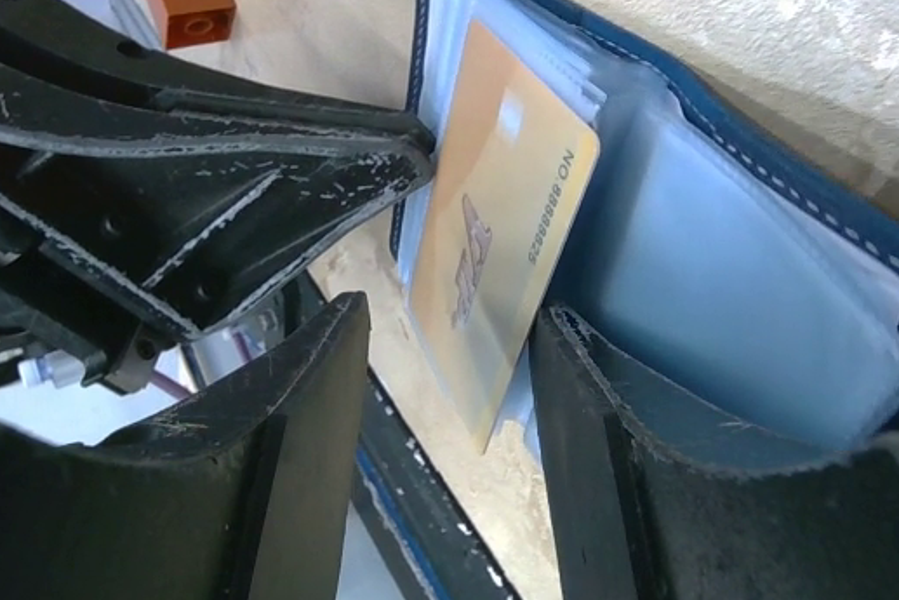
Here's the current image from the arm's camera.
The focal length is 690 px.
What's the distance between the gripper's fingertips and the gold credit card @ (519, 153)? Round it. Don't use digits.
Four centimetres
